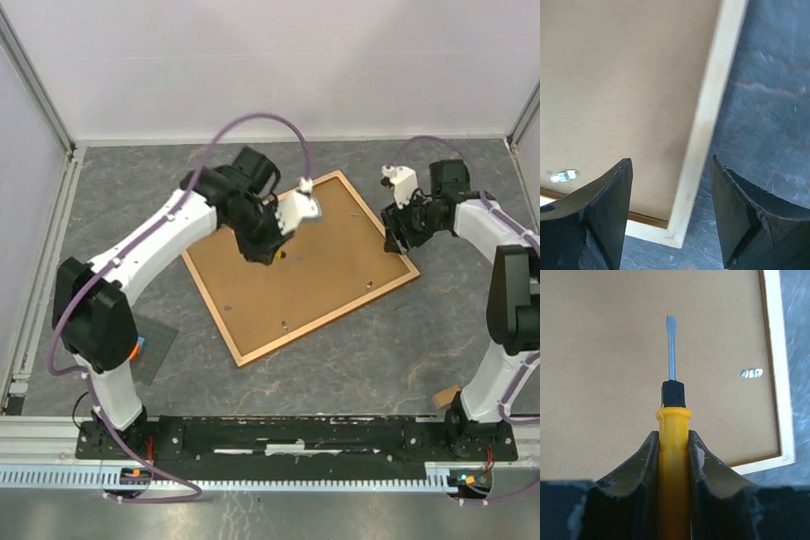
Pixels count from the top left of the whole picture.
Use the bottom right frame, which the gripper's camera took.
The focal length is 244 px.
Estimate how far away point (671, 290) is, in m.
0.239
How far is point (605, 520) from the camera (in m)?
0.040
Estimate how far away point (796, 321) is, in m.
0.259
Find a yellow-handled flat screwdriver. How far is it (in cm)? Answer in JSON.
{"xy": [673, 433], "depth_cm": 11.9}
